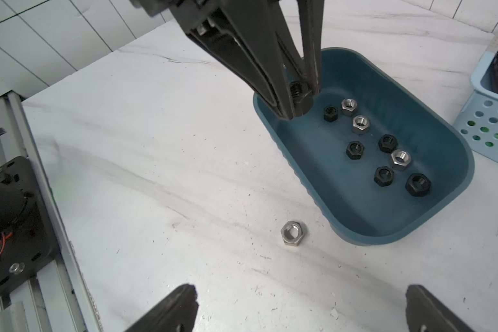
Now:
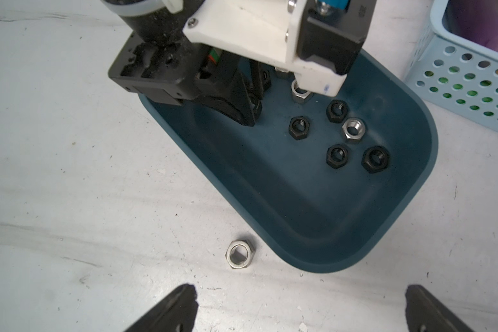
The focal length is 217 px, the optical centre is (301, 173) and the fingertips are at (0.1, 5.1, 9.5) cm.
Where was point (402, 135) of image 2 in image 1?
[443, 165]
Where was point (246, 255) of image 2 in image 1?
[297, 236]
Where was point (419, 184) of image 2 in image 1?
[453, 195]
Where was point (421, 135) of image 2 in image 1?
[459, 162]
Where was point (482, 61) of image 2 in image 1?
out of view
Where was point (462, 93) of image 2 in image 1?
out of view
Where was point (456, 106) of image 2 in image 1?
out of view
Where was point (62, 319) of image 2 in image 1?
[153, 249]
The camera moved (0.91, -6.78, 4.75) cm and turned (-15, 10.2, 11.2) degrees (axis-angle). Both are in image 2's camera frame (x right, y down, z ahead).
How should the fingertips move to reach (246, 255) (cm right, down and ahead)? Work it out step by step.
Same point in image 1: (297, 236)
Lens distortion: small
With the camera's turn undone = (297, 236) rotated by (15, -10.2, -11.2) degrees = (265, 182)
Disparity in y = 182 − 255 = -73 px
Pixels from centre = 182 − 173 = 9 px
Depth = (focal length × move down − pixels from centre × move ahead) / disparity = (217 × (-6.78) − 9 × 4.75) / (-73) = (-1471.26 − 42.75) / (-73) = -1514.01 / (-73) = 20.7 cm
Right of the camera ≈ -5.2 cm
Down from the camera ≈ 7.3 cm
Offset = (right, down, depth) − fingertips = (-5.2, 7.3, 20.7) − (0.1, 5.1, 9.5) = (-5.3, 2.2, 11.2) cm
Between the fingers? no
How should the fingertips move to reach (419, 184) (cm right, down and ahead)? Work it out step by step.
Same point in image 1: (453, 195)
Lens distortion: small
With the camera's turn undone = (453, 195) rotated by (15, -10.2, -11.2) degrees = (400, 114)
Disparity in y = 114 − 184 = -70 px
Pixels from centre = 114 − 173 = -59 px
Depth = (focal length × move down − pixels from centre × move ahead) / disparity = (217 × (-6.78) − (-59) × 4.75) / (-70) = (-1471.26 − (-280.25)) / (-70) = -1191.01 / (-70) = 17.0 cm
Right of the camera = (x − centre x) × depth / focal length = (419 − 301) × 17.0 / 217 = 9.2 cm
Down from the camera = (y − centre y) × depth / focal length = (184 − 173) × 17.0 / 217 = 0.9 cm
Offset = (right, down, depth) − fingertips = (9.2, 0.9, 17.0) − (0.1, 5.1, 9.5) = (9.1, -4.2, 7.5) cm
Between the fingers? no
